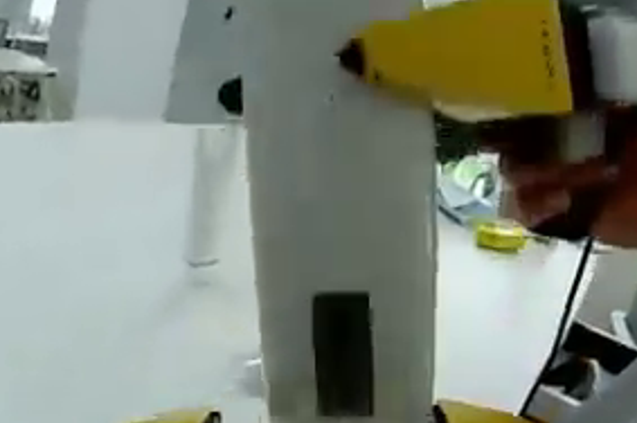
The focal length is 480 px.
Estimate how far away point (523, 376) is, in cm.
47.7
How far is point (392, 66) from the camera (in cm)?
7.8
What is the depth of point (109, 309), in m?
0.428
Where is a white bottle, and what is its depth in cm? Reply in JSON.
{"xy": [338, 154], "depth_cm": 9.0}
